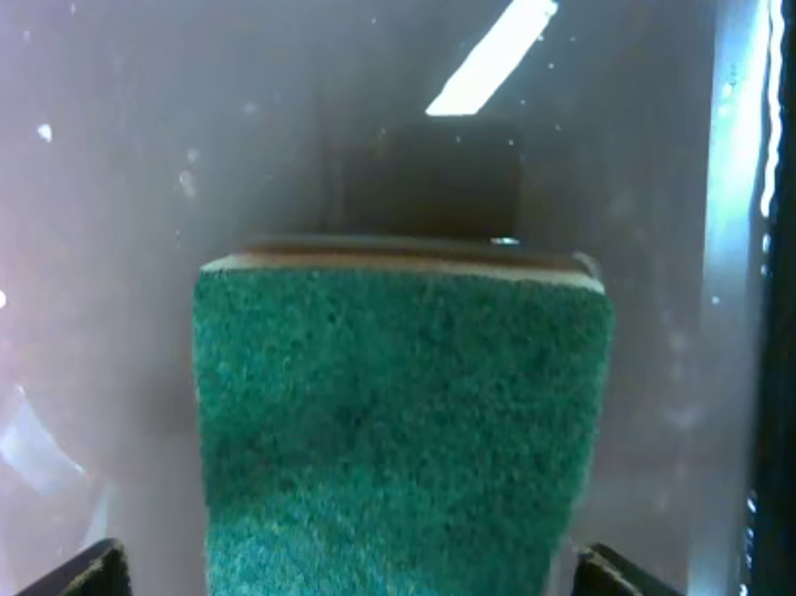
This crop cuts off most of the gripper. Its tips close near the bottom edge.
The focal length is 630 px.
- the green sponge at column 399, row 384 offset left or right of the fingertips: 0.7 cm to the right.
- Vertical direction from the gripper's centerline to the green sponge in wrist view: Up.
- the green sponge distance from viewpoint: 8.5 cm.
